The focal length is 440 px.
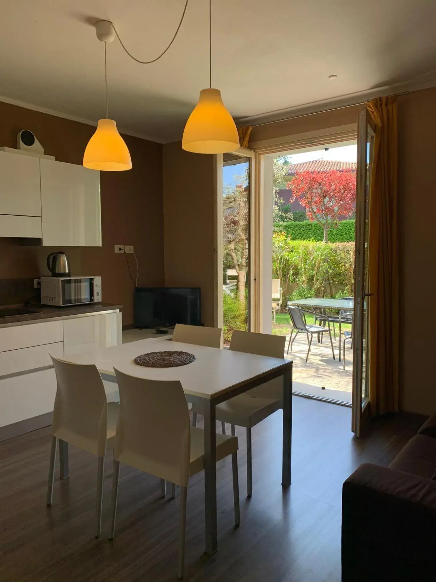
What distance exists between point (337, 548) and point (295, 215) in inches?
310

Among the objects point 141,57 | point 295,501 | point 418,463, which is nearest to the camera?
point 418,463

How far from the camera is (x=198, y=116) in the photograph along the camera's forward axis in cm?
204

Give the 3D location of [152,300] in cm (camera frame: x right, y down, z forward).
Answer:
(-69, 10, 457)

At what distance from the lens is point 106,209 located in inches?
175

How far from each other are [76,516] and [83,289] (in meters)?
1.96

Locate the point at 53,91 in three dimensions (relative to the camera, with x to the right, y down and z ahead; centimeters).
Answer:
(-130, -157, 345)

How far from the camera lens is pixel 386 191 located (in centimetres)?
349

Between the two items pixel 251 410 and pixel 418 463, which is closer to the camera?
pixel 418 463

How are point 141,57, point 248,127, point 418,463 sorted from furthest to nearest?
point 248,127
point 141,57
point 418,463

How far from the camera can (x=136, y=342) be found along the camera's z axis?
3.06 m

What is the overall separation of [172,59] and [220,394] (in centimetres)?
222

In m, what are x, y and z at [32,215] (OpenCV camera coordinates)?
(-1.48, -0.60, 3.48)

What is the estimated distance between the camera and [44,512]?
2283 mm

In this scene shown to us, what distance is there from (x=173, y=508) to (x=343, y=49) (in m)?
2.92

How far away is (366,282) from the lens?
354cm

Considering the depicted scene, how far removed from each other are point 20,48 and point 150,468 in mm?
2607

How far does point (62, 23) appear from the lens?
2428 mm

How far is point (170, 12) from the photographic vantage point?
7.63 ft

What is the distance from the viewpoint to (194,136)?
2039mm

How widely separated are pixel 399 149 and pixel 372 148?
22 centimetres

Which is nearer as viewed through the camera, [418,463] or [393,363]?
[418,463]

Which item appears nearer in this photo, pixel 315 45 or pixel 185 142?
pixel 185 142
